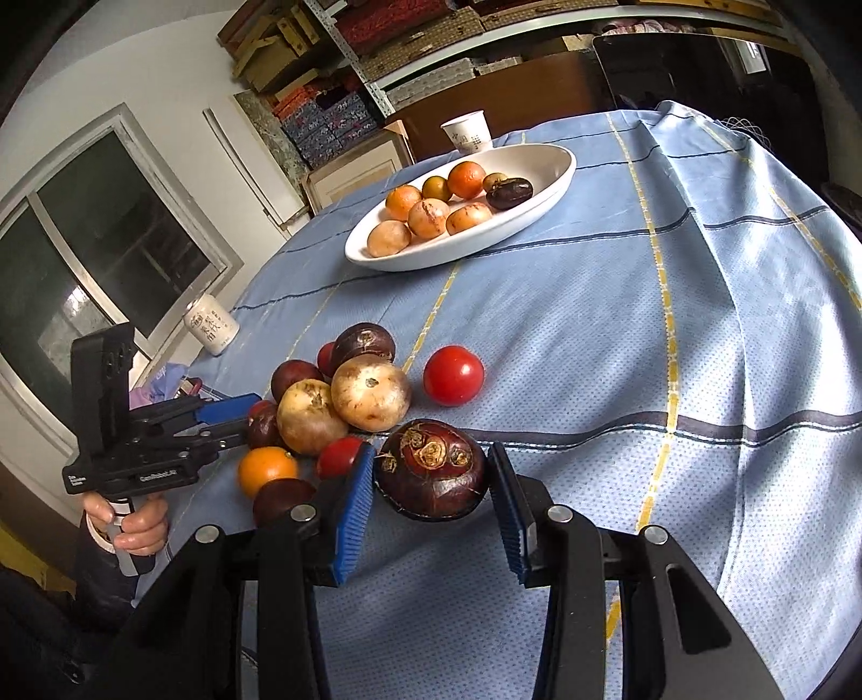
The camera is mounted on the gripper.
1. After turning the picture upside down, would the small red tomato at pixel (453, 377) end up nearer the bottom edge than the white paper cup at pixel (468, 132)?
No
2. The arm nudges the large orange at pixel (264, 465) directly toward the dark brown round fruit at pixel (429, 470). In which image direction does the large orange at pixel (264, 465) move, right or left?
Right
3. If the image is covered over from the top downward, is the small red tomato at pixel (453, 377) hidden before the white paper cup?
No
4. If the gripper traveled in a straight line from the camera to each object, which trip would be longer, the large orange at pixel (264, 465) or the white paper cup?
The white paper cup
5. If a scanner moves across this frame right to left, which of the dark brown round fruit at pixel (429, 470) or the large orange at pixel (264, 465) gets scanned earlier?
The dark brown round fruit
